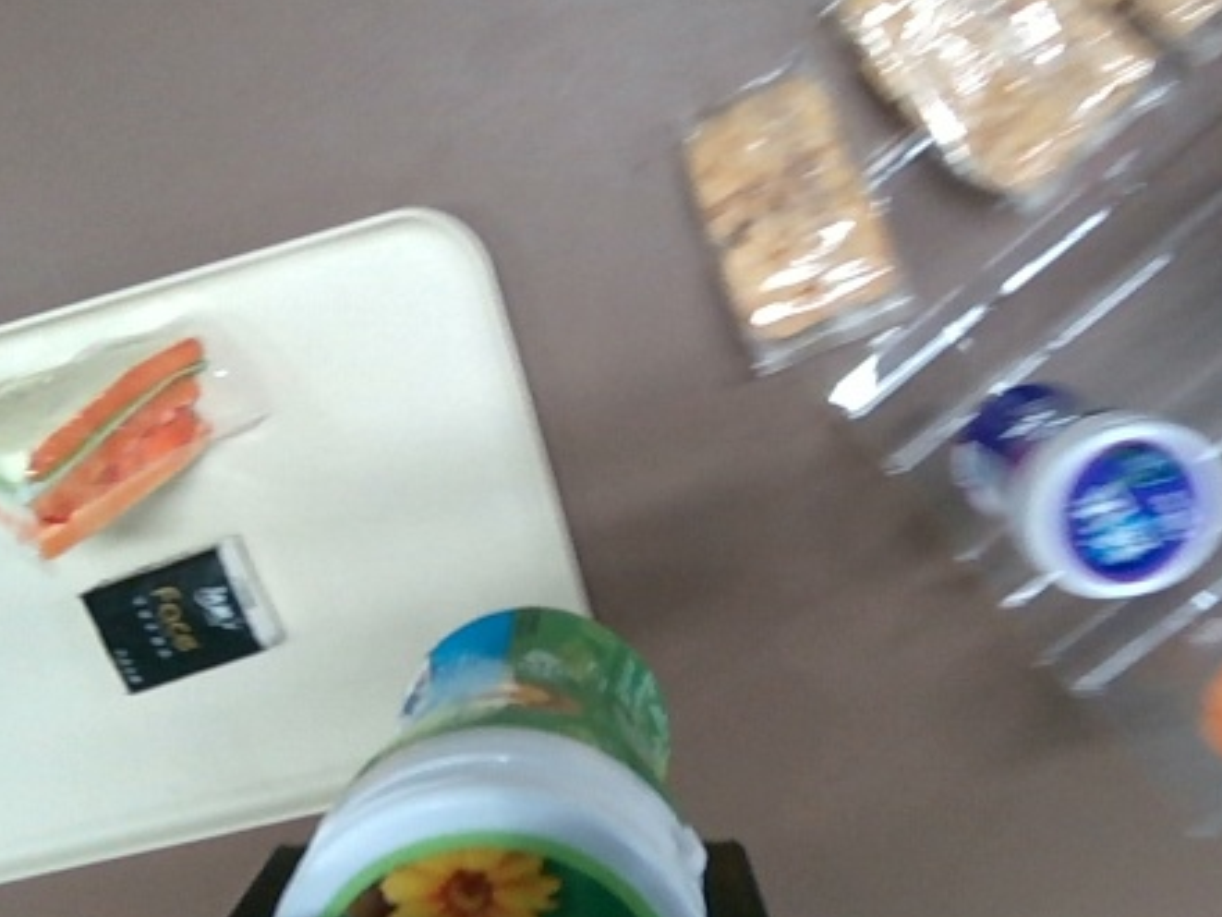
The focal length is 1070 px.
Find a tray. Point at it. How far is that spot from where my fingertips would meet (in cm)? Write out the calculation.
Where the fingertips would meet: at (516, 884), depth ≈ 15.5 cm
Tray: at (389, 500), depth ≈ 49.8 cm
Forward = object depth - fingertip depth = 49.8 - 15.5 = 34.3 cm
Right of the fingertips ≈ -8.1 cm
Down from the fingertips ≈ -6.1 cm
Distance = √(forward² + right² + down²) = √(34.3² + (-8.1)² + (-6.1)²) = 35.8 cm
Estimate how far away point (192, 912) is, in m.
0.57
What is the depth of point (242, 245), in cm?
47.2
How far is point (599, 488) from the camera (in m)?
0.50
